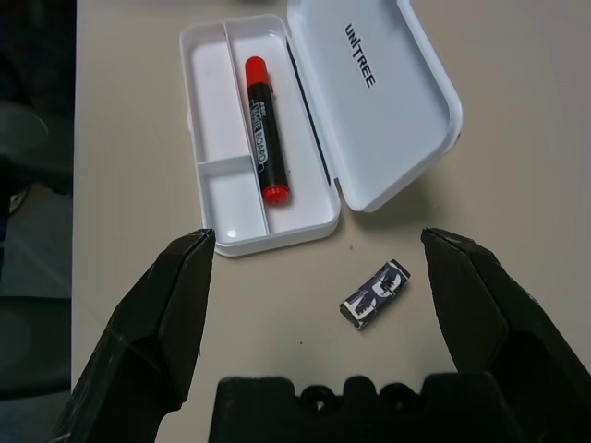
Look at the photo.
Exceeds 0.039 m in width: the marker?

no

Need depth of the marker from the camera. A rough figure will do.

about 0.24 m

